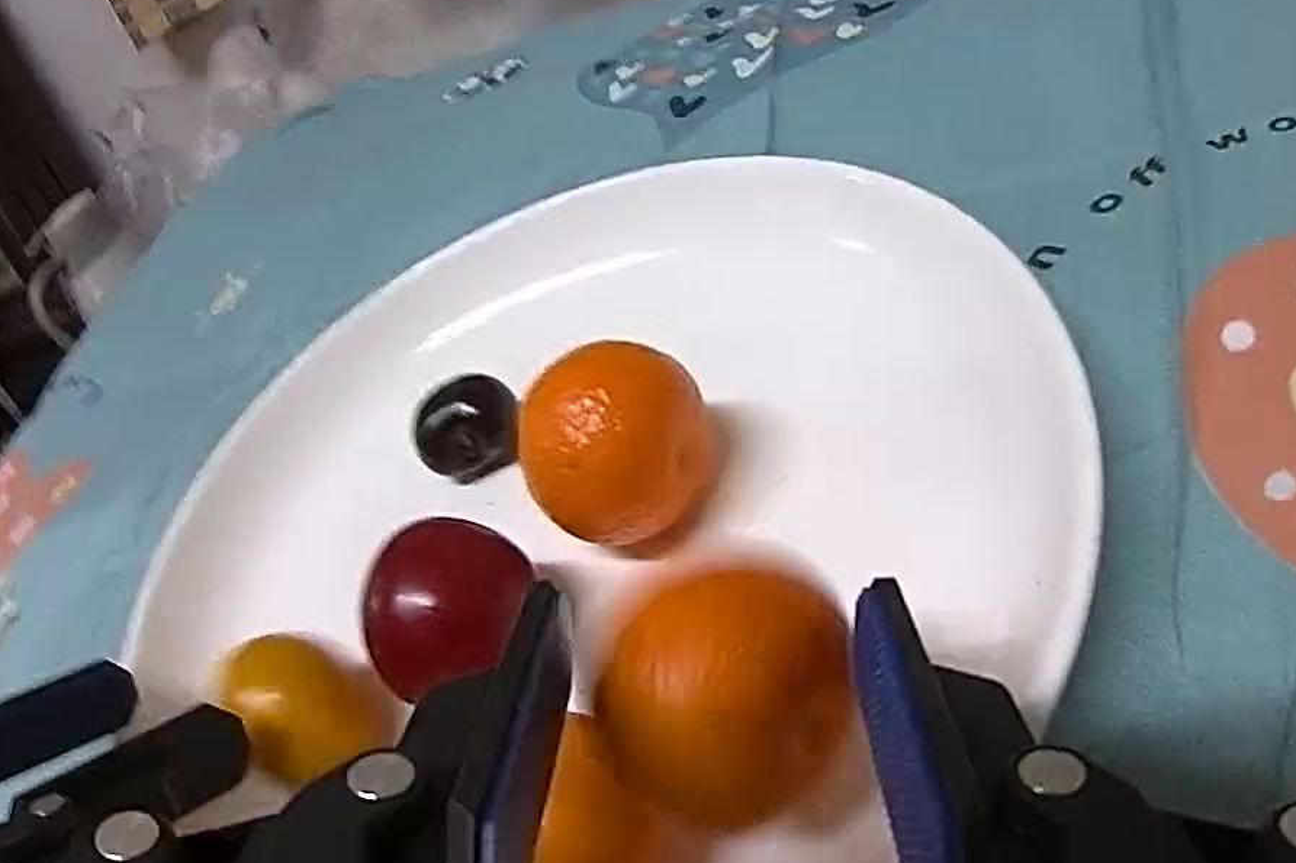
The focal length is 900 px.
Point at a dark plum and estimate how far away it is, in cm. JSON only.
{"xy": [466, 421], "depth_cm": 23.7}
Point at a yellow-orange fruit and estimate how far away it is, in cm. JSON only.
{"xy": [304, 704], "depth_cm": 17.1}
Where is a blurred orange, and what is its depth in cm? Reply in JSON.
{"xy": [727, 696], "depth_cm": 12.4}
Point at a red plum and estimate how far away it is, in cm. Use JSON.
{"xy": [449, 609], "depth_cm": 17.3}
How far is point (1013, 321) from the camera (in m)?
0.182
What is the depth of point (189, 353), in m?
0.397
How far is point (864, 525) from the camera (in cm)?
19.1
